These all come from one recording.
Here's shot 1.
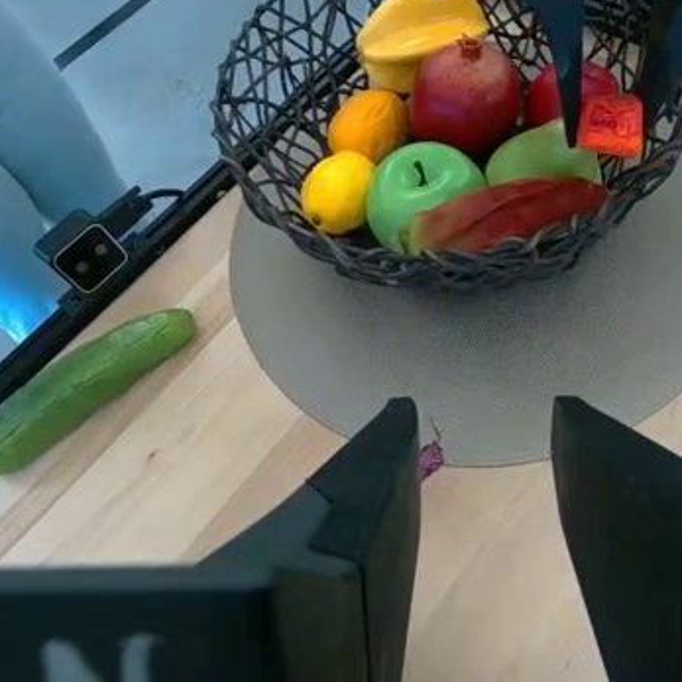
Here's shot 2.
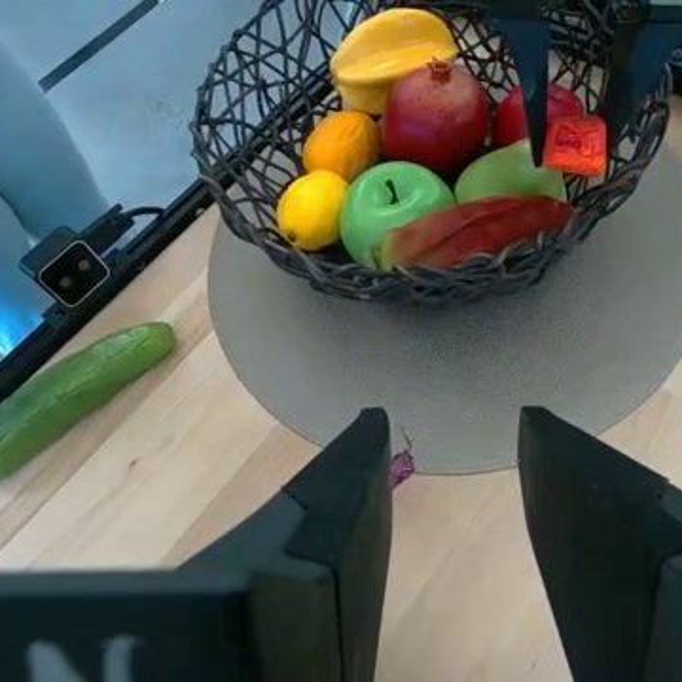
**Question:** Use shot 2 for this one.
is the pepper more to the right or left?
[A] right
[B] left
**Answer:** A

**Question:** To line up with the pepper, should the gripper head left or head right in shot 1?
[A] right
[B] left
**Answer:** A

